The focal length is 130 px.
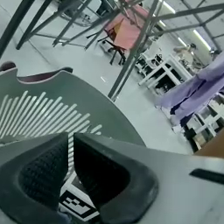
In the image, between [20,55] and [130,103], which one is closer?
[20,55]

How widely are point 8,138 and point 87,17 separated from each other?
318.3 cm

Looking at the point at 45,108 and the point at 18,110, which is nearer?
the point at 18,110

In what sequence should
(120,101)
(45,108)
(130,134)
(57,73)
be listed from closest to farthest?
(57,73) < (45,108) < (130,134) < (120,101)

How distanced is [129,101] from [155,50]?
7.706 feet

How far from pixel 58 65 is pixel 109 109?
62.8cm

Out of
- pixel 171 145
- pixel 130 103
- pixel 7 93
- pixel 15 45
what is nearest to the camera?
pixel 7 93

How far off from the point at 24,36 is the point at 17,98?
50.9 centimetres

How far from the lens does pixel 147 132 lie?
1370mm

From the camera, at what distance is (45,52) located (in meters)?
0.71

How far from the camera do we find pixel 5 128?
0.780ft

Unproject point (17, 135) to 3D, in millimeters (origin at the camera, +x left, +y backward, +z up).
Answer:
(234, -295, -76)

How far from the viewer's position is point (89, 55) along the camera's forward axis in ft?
4.44

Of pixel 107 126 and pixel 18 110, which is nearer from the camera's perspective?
pixel 18 110

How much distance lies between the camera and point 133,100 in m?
1.61

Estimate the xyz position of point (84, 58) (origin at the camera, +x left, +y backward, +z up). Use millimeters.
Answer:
(248, -1180, 503)

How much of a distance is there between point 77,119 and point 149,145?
41.16 inches

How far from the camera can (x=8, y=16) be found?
0.54 meters

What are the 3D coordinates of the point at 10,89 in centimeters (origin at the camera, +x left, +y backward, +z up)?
(14.6, -15.3, 2.5)

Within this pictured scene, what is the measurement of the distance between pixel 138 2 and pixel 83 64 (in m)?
0.67

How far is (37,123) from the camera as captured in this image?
28.9 cm

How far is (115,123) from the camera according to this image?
1.040ft

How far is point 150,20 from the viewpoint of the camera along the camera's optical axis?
0.43m
